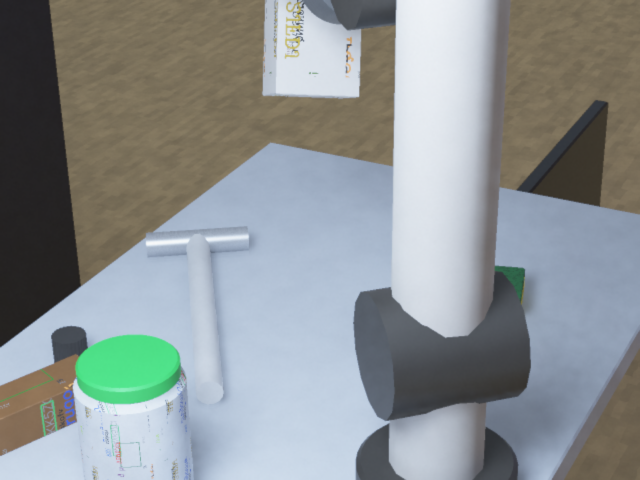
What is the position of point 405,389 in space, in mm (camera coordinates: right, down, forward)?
(63, 110, 1032)

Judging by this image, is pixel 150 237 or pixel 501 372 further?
pixel 150 237

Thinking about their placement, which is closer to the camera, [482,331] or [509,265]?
[482,331]

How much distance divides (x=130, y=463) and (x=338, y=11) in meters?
0.379

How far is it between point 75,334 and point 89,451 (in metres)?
0.253

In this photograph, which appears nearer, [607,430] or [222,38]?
[607,430]

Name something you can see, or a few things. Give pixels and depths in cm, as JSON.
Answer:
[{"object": "cap", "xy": [68, 342], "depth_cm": 131.5}, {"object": "jar", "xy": [133, 410], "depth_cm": 106.0}]

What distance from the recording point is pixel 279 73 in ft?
4.126

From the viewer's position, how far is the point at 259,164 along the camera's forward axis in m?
1.730

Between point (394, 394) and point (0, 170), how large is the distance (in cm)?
97.1

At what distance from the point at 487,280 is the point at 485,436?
18.7 cm

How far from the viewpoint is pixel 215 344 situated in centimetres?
132.1

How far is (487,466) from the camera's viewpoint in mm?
1125

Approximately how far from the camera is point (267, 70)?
4.263ft

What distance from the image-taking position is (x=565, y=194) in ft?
9.197

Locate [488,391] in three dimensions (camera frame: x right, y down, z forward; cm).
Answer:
(12.7, 11.5, 106.0)

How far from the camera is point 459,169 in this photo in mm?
970

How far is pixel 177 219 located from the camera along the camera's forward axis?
160.1 cm
